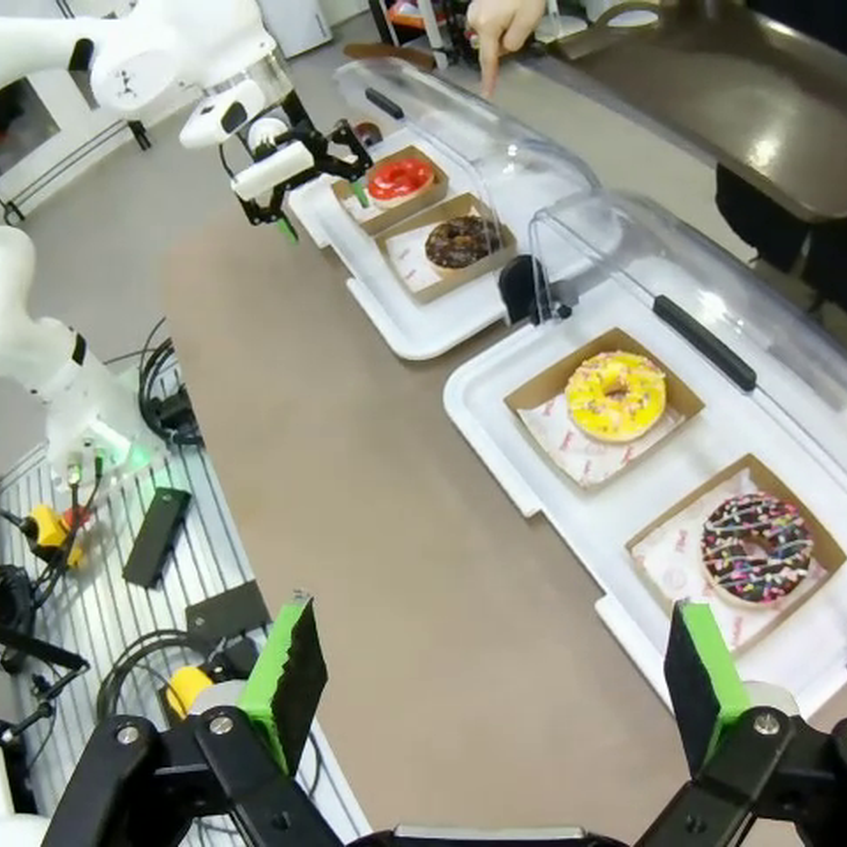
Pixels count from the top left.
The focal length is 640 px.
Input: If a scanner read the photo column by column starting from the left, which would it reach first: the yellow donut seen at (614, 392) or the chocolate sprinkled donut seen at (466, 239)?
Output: the chocolate sprinkled donut
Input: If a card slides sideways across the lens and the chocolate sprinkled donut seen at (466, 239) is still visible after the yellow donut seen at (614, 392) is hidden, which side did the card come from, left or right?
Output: right
